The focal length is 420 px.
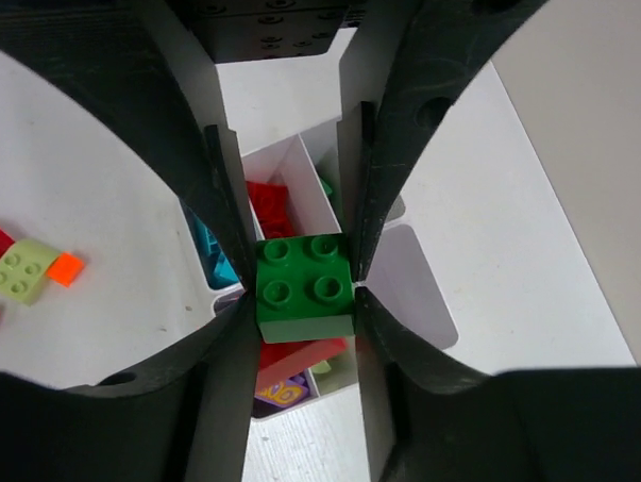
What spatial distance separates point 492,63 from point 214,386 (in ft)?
2.11

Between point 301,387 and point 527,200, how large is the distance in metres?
0.41

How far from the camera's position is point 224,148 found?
103 millimetres

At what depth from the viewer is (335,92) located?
19.48 inches

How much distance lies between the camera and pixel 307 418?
372mm

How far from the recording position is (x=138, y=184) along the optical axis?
1.275 ft

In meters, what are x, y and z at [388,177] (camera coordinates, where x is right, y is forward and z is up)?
(0.018, 0.113, 0.017)

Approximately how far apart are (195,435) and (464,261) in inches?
17.65

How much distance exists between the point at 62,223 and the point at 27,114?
0.11m

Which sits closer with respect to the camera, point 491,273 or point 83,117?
point 83,117

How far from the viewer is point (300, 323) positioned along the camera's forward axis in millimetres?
136

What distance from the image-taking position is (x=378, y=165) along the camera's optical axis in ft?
0.35

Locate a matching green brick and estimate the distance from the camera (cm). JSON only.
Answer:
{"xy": [303, 289], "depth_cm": 13.8}

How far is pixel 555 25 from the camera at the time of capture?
0.49 meters

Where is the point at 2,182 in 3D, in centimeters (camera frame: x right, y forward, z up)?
(-26.9, 35.3, 5.0)

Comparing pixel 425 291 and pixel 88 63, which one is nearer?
pixel 88 63

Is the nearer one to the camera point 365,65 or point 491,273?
point 365,65

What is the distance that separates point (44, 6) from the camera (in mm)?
52
